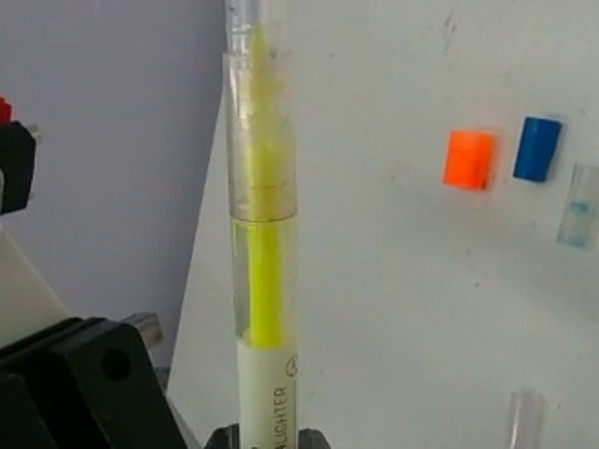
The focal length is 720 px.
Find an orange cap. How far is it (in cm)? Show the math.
Position in the image: (470, 146)
Edges: (464, 188), (474, 133)
Apparent span = √((474 − 464)² + (188 − 133)²) = 56 px
Actual span ≈ 3.1 cm
Depth = focal length × actual span ÷ apparent span = 720 × 3.1 ÷ 56 = 39.9 cm
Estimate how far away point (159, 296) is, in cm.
79.3
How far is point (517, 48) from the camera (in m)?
0.38
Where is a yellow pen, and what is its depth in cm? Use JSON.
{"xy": [267, 406], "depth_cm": 13.9}
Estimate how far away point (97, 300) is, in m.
0.76
